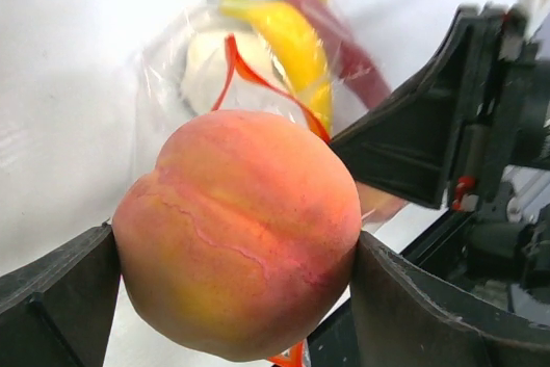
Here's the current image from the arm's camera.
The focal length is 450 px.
Tell me the move, in the camera's own directions (left/right, up/down, forward/back), that brings the peach seen at (237, 220) to where the banana seen at (273, 18) is. Right 2.2cm / up 13.7cm / forward 21.9cm
Is the peach narrow enough to fit between fingers that open to 3cm? No
